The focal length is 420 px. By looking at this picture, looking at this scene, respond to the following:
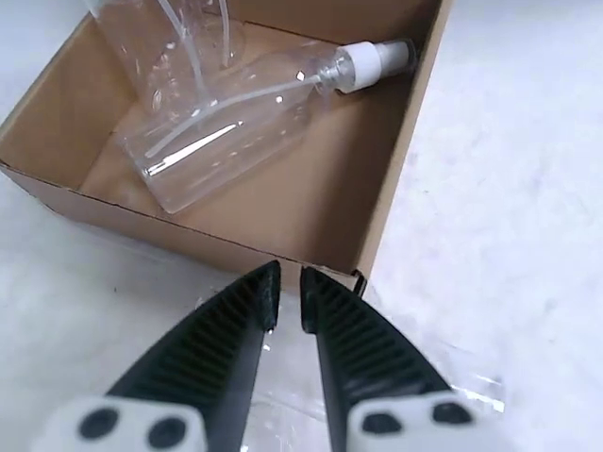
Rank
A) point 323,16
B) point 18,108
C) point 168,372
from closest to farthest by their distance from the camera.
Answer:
1. point 168,372
2. point 18,108
3. point 323,16

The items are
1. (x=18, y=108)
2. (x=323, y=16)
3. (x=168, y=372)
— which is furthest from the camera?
(x=323, y=16)

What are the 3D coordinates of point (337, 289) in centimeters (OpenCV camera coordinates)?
(1.0, 1.8, 12.3)

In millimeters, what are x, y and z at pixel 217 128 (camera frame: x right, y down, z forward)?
(-47, -54, 238)

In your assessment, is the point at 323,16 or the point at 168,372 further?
the point at 323,16

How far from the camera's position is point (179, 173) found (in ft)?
0.737

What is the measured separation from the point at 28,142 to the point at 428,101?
0.658ft

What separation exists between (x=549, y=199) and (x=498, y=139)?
42mm

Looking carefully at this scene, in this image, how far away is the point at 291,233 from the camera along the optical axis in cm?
21.0

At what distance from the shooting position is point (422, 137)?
231mm

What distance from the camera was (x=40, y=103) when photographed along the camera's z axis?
185 mm

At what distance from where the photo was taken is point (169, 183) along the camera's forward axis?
0.222m

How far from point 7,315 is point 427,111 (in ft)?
0.770

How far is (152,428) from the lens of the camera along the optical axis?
2.85 inches

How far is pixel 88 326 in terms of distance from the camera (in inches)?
7.66

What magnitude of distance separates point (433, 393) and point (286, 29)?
0.805 feet

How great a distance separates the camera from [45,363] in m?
0.188

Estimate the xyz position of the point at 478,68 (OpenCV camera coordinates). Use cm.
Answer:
(10.5, -9.4, 25.1)

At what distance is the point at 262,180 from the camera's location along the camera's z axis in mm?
223

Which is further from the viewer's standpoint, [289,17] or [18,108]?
[289,17]

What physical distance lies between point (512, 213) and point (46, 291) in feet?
0.744

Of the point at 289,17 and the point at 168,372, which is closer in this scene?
the point at 168,372

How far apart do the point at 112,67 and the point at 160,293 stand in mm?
118
